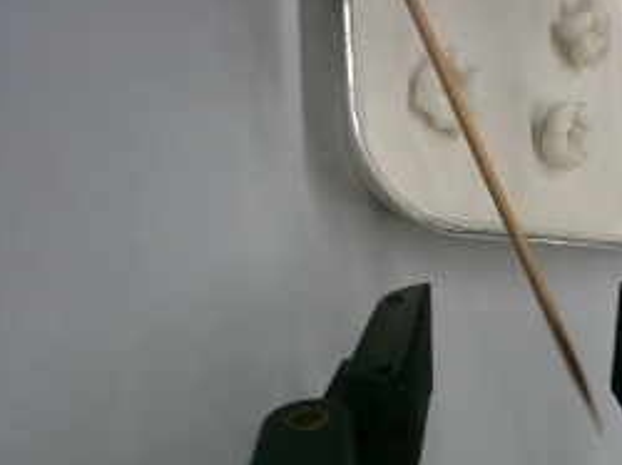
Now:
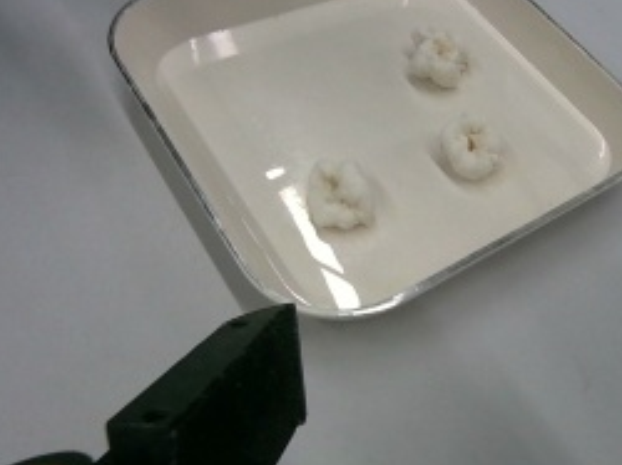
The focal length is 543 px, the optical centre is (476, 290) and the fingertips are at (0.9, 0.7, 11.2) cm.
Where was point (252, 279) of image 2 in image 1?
[352, 107]
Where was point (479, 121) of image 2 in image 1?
[588, 119]
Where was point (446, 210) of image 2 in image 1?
[514, 171]
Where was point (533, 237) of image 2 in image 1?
[560, 248]
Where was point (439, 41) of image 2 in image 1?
[598, 19]
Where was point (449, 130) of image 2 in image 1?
[564, 109]
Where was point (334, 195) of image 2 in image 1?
[448, 88]
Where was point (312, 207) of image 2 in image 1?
[420, 82]
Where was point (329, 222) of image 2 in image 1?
[429, 110]
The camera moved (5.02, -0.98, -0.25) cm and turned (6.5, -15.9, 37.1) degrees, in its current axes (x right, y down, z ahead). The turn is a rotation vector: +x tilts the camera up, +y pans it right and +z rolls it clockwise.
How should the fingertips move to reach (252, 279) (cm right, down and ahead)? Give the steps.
In image 1: (352, 107)
Lens distortion: small
With the camera's turn undone = (352, 107) rotated by (-6.5, 15.9, -37.1) degrees = (436, 234)
Parallax in x = 436 - 252 = 184 px
Pixels from centre = 436 - 476 = -40 px
Depth = (focal length · move right - pixels from centre · move ahead) / parallax = (543 · 5.02 - (-40) · (-0.25)) / 184 = (2725.86 - 10) / 184 = 2715.86 / 184 = 14.8 cm
Right of the camera = (x - centre x) · depth / focal length = (252 - 476) · 14.8 / 543 = -6.1 cm
Down from the camera = (y - centre y) · depth / focal length = (279 - 290) · 14.8 / 543 = -0.3 cm
Offset = (right, down, depth) - fingertips = (-6.1, -0.3, 14.8) - (0.9, 0.7, 11.2) = (-7.0, -1.0, 3.6) cm
Would the fingertips close on that exact spot? no
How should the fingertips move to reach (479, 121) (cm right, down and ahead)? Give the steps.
In image 1: (588, 119)
Lens distortion: small
With the camera's turn undone = (588, 119) rotated by (-6.5, 15.9, -37.1) degrees = (624, 90)
Parallax in x = 624 - 479 = 145 px
Pixels from centre = 624 - 476 = 148 px
Depth = (focal length · move right - pixels from centre · move ahead) / parallax = (543 · 5.02 - 148 · (-0.25)) / 145 = (2725.86 - (-37)) / 145 = 2762.86 / 145 = 19.1 cm
Right of the camera = (x - centre x) · depth / focal length = (479 - 476) · 19.1 / 543 = 0.1 cm
Down from the camera = (y - centre y) · depth / focal length = (121 - 290) · 19.1 / 543 = -5.9 cm
Offset = (right, down, depth) - fingertips = (0.1, -5.9, 19.1) - (0.9, 0.7, 11.2) = (-0.8, -6.6, 7.9) cm
Would the fingertips close on that exact spot? no
